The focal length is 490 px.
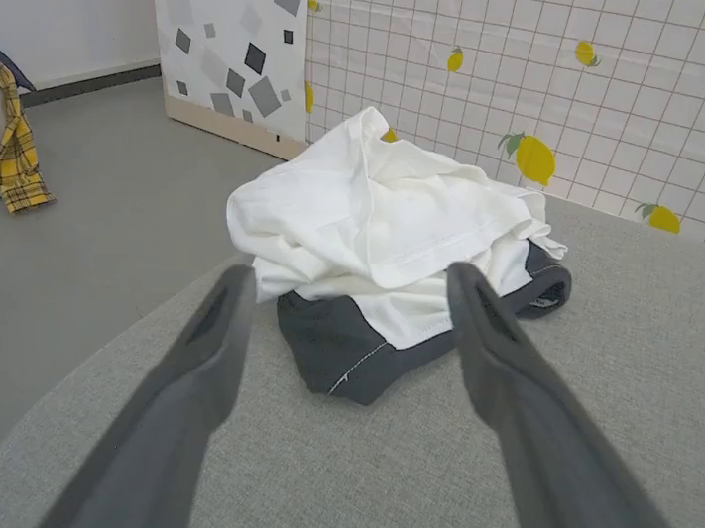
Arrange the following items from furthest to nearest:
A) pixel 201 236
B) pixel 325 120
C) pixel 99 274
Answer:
pixel 325 120 > pixel 201 236 > pixel 99 274

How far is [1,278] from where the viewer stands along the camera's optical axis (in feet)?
2.82

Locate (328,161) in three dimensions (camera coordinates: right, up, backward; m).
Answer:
(-0.015, 0.065, -0.308)

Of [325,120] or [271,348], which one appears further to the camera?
[325,120]

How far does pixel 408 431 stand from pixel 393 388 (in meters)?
0.03

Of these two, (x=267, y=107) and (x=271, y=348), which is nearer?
(x=271, y=348)

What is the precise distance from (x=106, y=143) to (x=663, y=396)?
144.2 centimetres

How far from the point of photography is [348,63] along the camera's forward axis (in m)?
1.06

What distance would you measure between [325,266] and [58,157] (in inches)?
50.26

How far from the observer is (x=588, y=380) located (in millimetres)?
284

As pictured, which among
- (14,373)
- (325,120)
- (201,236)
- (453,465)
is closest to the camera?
(453,465)

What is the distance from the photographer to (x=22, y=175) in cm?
102.8

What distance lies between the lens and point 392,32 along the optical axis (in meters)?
0.98

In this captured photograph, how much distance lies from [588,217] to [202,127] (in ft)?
4.01

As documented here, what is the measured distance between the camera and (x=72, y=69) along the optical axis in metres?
1.58

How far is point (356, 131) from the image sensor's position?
0.31 m

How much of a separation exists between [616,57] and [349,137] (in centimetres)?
70.4

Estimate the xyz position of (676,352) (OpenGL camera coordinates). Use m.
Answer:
(0.199, -0.054, -0.307)

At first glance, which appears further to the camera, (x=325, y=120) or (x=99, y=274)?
(x=325, y=120)

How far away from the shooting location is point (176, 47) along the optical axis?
1316mm

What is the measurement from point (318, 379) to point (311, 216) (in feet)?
0.30

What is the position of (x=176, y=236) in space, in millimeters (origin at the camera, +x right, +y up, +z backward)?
(-372, 60, -1014)

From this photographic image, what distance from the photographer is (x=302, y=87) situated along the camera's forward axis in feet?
3.80
